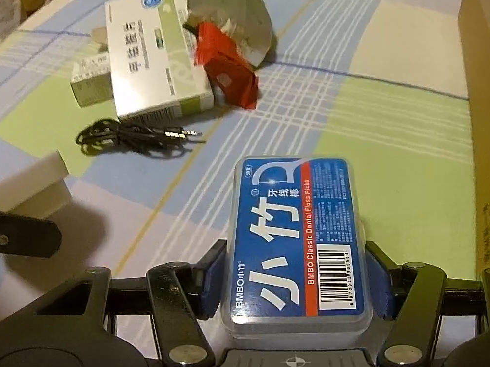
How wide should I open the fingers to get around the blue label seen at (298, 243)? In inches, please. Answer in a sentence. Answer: The physical width of the blue label seen at (298, 243) comes out to 1.7 in.
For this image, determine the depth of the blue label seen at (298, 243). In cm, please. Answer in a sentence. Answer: In this image, the depth of the blue label seen at (298, 243) is roughly 12.6 cm.
